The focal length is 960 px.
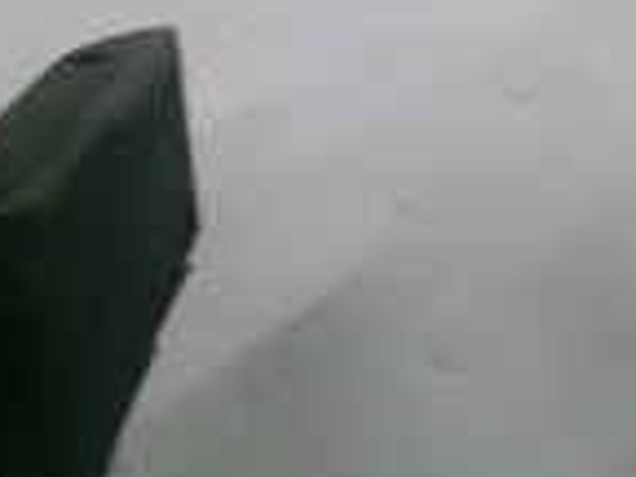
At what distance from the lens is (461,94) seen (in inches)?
5.17

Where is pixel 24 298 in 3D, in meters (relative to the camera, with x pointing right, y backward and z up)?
(-0.021, -0.072, -0.004)

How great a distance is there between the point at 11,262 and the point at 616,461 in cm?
6.9

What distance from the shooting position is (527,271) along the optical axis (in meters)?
0.12

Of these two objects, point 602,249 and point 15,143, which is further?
point 602,249

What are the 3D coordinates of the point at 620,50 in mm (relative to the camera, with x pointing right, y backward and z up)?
(44, -133, 27)

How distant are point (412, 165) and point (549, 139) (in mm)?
19

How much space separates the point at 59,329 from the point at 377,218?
0.186ft

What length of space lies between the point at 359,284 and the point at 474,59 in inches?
1.52

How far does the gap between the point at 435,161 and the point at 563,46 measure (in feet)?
0.09

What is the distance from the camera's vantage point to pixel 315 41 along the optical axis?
5.43 inches

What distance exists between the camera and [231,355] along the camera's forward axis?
11.6 centimetres

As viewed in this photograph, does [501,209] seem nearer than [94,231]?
No

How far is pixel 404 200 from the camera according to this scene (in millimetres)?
124

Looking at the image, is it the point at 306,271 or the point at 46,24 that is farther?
the point at 46,24

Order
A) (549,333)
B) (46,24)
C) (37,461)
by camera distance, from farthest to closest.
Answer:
(46,24) > (549,333) > (37,461)

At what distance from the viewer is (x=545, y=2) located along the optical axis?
138mm

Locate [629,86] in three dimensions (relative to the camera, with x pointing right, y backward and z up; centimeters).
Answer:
(4.4, -12.9, 2.1)

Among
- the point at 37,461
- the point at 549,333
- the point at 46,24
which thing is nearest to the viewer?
the point at 37,461

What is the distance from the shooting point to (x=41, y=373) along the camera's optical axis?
0.243 ft

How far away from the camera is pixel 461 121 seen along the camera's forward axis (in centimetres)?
12.9

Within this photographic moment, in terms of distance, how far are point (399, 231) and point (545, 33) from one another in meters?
0.04

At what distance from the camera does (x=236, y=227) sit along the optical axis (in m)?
0.12
